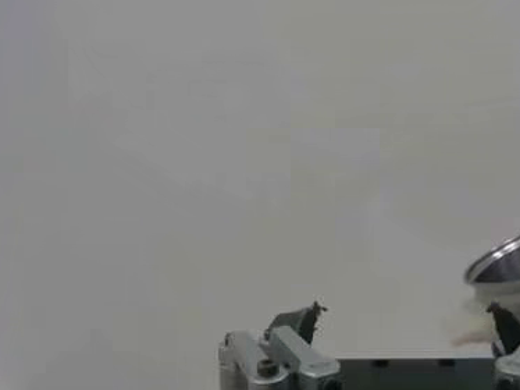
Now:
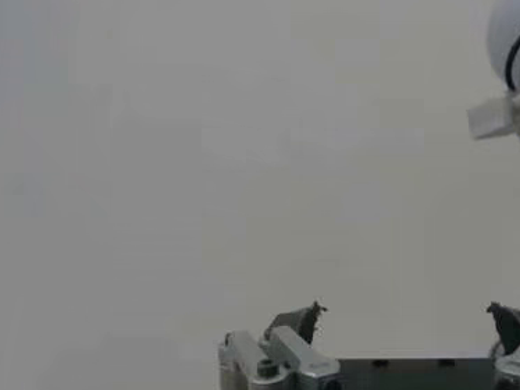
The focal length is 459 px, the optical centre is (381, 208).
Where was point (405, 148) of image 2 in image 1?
[377, 89]
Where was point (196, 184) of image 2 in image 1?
[169, 134]
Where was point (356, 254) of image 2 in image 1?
[334, 196]
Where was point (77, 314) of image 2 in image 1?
[58, 269]
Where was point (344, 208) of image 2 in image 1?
[319, 152]
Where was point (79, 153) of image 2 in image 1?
[44, 107]
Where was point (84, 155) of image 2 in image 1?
[49, 108]
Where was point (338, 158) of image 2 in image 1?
[311, 101]
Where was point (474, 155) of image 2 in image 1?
[447, 94]
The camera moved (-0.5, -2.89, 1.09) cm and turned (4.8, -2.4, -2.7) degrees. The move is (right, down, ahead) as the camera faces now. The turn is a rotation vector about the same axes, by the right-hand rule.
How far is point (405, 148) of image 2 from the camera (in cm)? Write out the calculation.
Match in image 1: (377, 89)
Lens distortion: small
Corrected for the turn = (377, 89) rotated by (-4.8, 2.4, 2.7) degrees = (401, 130)
Parallax in y = 130 - 148 = -18 px
Pixels from centre = 130 - 208 = -78 px
Depth = (focal length · move down - pixels from centre · move ahead) / parallax = (459 · (-2.89) - (-78) · 1.09) / (-18) = (-1326.51 - (-85.02)) / (-18) = -1241.49 / (-18) = 69.0 cm
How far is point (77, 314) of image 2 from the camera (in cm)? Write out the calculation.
Match in image 1: (58, 269)
Lens distortion: small
Corrected for the turn = (58, 269) rotated by (-4.8, 2.4, 2.7) degrees = (79, 292)
Parallax in y = 292 - 314 = -22 px
Pixels from centre = 292 - 208 = 84 px
Depth = (focal length · move down - pixels from centre · move ahead) / parallax = (459 · (-2.89) - 84 · 1.09) / (-22) = (-1326.51 - 91.56) / (-22) = -1418.07 / (-22) = 64.5 cm
